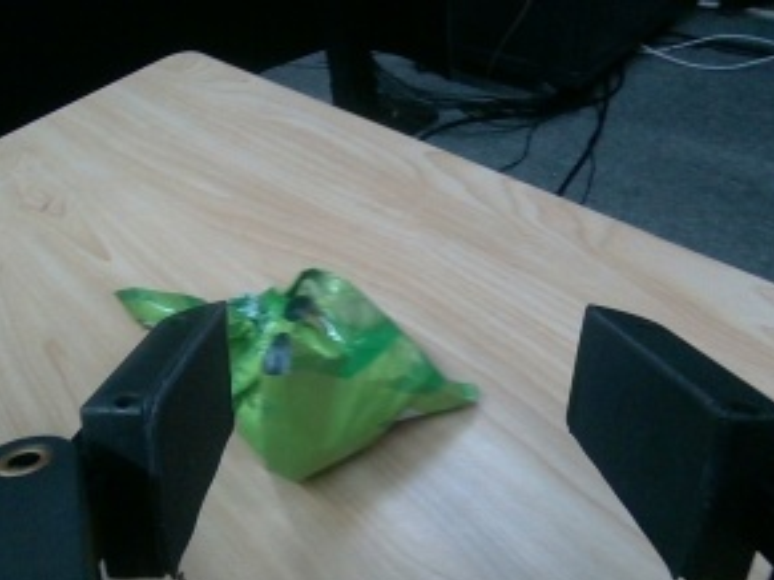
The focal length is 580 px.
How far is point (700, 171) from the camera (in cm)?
123.1
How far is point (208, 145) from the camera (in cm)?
41.7
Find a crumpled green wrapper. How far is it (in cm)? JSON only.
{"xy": [312, 368], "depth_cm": 18.5}
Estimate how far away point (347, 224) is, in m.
0.330
